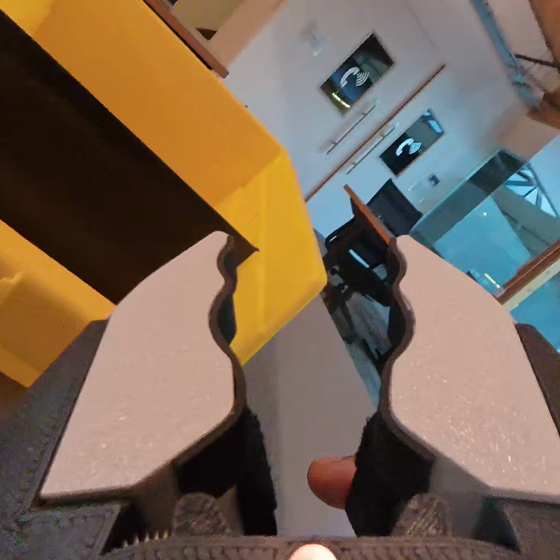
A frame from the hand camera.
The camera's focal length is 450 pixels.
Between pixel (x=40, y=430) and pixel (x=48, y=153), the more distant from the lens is pixel (x=48, y=153).
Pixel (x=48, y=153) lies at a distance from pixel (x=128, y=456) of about 6.2 inches.
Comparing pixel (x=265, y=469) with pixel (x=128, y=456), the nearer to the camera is pixel (x=128, y=456).
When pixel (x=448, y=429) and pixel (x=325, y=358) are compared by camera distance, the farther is pixel (x=325, y=358).
